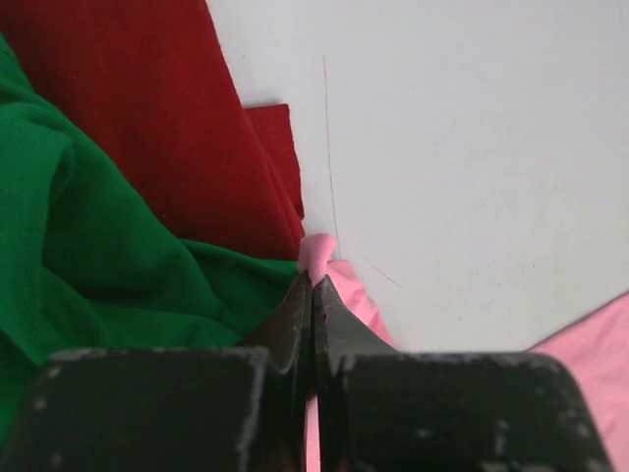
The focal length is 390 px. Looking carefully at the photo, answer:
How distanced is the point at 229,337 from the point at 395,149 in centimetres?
13.4

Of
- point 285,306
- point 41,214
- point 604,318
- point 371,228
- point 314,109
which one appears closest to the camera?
point 41,214

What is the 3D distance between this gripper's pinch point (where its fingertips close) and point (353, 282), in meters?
0.053

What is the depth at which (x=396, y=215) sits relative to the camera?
8.51 inches

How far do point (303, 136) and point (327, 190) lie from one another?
0.097 ft

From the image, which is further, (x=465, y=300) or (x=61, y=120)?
(x=465, y=300)

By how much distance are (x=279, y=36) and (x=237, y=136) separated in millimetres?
63

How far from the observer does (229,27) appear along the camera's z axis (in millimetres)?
164

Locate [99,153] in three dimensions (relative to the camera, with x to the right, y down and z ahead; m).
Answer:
(-0.063, -0.024, 0.109)

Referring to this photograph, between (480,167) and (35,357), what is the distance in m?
0.235

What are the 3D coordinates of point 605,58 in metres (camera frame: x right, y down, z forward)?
(0.209, -0.131, 0.276)

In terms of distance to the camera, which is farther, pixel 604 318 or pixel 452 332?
pixel 604 318

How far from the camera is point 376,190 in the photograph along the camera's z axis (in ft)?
0.684

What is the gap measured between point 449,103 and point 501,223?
0.289 ft

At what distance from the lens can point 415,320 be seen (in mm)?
232

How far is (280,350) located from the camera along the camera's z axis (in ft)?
0.258

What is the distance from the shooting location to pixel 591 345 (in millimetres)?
316

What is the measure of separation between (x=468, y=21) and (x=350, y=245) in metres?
0.146

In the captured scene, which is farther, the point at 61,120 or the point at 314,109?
the point at 314,109

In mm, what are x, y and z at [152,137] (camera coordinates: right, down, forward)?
(-58, -36, 133)

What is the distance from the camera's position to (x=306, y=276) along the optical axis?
138 mm

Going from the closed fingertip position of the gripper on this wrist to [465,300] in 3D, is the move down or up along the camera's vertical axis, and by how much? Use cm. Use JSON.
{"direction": "down", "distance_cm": 2.2}

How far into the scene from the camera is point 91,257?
0.385 feet

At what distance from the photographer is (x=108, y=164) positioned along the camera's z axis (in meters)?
0.112

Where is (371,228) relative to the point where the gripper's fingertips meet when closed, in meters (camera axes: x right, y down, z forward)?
(0.031, -0.023, 0.061)

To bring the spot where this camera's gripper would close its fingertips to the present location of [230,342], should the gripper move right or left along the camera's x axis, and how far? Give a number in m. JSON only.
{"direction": "left", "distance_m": 0.029}

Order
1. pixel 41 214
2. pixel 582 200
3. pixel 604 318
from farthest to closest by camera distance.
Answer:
pixel 604 318 > pixel 582 200 > pixel 41 214
